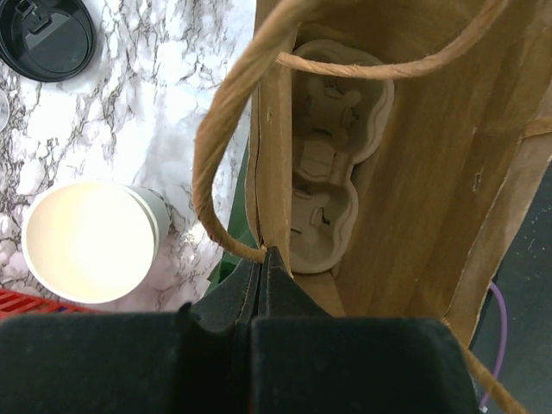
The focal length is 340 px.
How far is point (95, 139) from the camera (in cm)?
34.4
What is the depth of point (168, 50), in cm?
33.9
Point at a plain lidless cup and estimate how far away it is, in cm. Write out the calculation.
Location: (95, 235)
Edges: (23, 231), (156, 252)
Apparent span = sqrt((156 - 23)^2 + (252 - 231)^2) = 135 px
Physical span ≈ 9.1 cm
Depth = focal length * physical span / apparent span = 340 * 9.1 / 135 = 22.9 cm
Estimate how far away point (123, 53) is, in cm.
33.6
